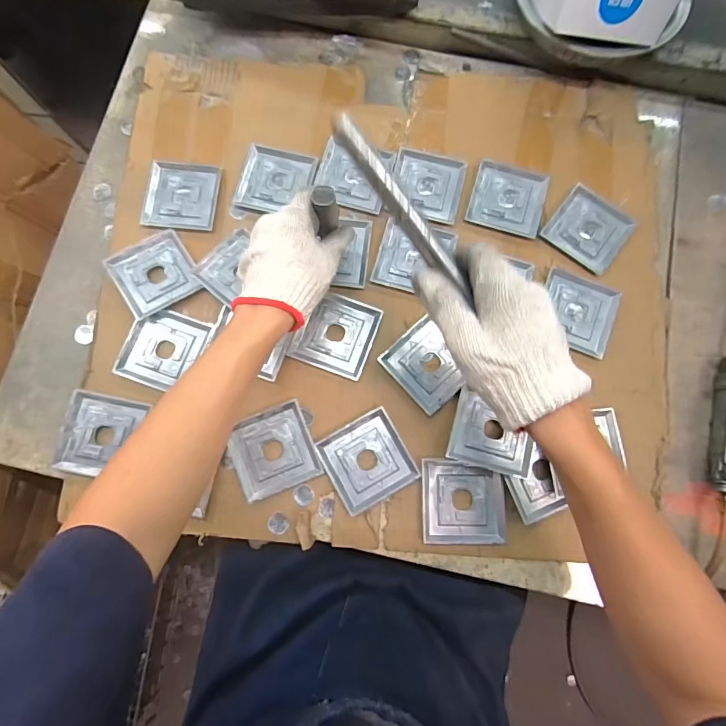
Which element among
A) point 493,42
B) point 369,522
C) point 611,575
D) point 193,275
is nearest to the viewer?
point 611,575

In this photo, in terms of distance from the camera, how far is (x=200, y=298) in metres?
0.504

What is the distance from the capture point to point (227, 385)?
0.341 meters

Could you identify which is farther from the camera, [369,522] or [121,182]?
[121,182]

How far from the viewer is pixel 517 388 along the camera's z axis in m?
0.276

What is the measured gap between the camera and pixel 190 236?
1.696ft

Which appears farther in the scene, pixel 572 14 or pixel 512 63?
pixel 512 63

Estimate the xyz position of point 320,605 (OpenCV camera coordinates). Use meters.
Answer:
(-0.046, 0.262, 0.449)

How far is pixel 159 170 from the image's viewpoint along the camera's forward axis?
53.1cm

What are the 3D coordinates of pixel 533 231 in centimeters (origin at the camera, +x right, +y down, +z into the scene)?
(21.3, -16.5, 52.1)

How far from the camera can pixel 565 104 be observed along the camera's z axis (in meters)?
0.555

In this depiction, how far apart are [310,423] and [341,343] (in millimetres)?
99

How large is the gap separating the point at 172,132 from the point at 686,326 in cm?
68.9

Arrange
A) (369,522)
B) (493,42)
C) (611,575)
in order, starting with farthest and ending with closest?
(493,42) > (369,522) > (611,575)

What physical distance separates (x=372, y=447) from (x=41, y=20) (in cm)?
137.1

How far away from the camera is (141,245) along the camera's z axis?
0.509m

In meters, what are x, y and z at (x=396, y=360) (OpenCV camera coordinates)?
(0.040, -0.003, 0.486)

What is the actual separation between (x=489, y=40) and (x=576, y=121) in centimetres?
16.0

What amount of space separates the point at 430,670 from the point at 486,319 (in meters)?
0.368

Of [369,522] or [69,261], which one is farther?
[69,261]

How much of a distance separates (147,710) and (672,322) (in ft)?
4.021

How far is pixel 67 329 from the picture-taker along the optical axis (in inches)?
19.46

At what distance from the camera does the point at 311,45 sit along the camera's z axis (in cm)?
57.8
